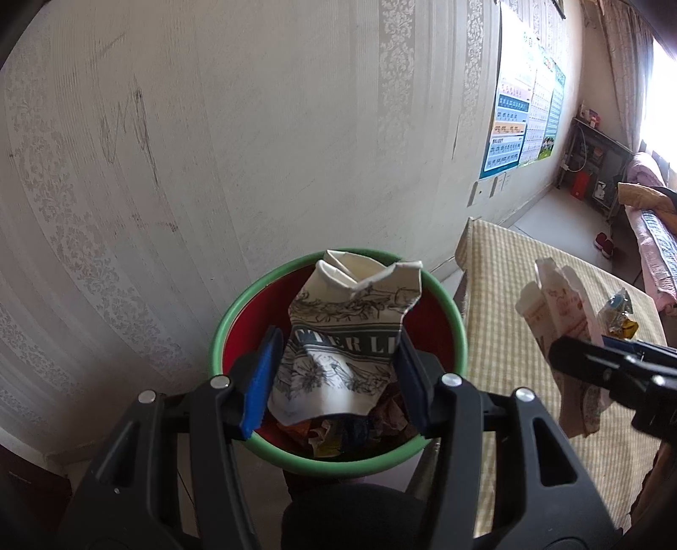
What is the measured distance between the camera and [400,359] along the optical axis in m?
0.095

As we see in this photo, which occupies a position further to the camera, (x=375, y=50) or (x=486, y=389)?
(x=375, y=50)

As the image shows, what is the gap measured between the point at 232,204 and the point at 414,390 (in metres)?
0.326

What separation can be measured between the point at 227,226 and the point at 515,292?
1.354 feet

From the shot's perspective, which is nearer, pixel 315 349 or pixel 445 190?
pixel 315 349

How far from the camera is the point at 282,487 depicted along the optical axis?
1.481 feet

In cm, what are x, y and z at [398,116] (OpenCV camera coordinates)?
(10.7, -26.1, 39.0)

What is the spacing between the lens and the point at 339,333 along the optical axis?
104 mm

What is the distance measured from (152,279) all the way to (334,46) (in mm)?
413

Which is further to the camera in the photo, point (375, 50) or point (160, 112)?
point (375, 50)

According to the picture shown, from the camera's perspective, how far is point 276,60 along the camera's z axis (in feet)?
0.773

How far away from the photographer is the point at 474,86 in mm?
443

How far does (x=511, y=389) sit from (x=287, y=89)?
0.431 m

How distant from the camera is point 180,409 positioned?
2.48 inches

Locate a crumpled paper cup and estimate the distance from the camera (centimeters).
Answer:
(343, 339), 10.4 centimeters

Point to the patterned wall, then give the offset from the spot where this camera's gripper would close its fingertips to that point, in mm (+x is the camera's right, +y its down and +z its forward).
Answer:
(254, 148), offset (-105, -186, 168)

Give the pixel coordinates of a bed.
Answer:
(652, 237)

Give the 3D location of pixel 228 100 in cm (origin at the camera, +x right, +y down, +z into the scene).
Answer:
(-12.6, -19.3, 24.0)

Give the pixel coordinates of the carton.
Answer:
(563, 313)

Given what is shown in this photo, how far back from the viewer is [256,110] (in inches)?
10.48

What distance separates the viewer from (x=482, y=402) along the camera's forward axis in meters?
0.062
